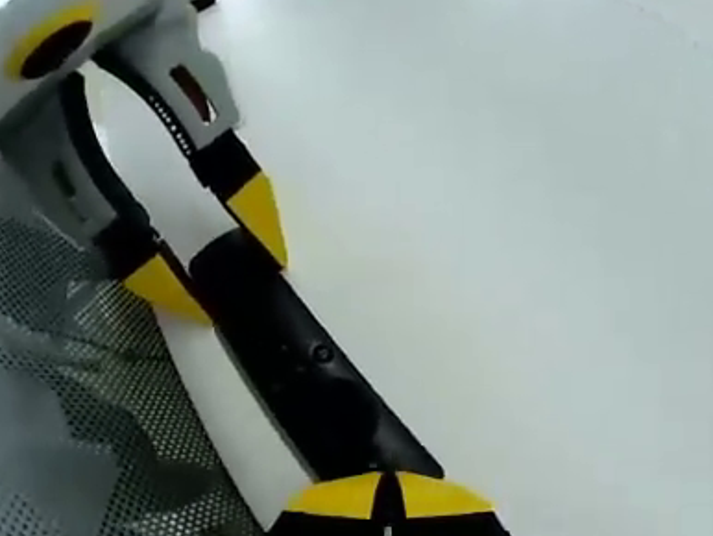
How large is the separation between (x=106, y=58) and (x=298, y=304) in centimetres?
13.5

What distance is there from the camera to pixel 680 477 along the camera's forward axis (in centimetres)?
10.7

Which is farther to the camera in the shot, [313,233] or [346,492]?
[313,233]

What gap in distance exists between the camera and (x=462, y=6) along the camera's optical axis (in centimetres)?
31.0

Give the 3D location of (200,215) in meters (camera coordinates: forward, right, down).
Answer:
(0.223, -0.095, -0.033)

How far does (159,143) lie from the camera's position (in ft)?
0.90

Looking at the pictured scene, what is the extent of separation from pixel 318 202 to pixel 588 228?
144 millimetres

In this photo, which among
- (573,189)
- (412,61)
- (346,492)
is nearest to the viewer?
(346,492)

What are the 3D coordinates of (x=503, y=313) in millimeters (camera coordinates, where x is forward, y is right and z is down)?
(162, 64, 19)

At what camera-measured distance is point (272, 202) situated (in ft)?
0.54

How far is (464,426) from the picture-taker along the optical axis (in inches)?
5.61

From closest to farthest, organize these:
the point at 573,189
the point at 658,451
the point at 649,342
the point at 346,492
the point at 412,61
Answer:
1. the point at 346,492
2. the point at 658,451
3. the point at 649,342
4. the point at 573,189
5. the point at 412,61

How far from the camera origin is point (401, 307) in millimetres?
172

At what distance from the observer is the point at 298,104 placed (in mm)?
260

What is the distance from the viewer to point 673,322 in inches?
5.59

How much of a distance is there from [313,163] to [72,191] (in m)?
0.14

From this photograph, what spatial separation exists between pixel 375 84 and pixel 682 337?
24.8 centimetres

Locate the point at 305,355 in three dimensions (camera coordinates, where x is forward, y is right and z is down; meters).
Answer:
(0.153, -0.021, 0.035)

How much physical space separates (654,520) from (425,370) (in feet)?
0.42

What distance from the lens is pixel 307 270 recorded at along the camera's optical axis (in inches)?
7.49

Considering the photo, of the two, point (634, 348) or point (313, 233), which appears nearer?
point (634, 348)

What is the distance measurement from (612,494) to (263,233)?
0.621 feet
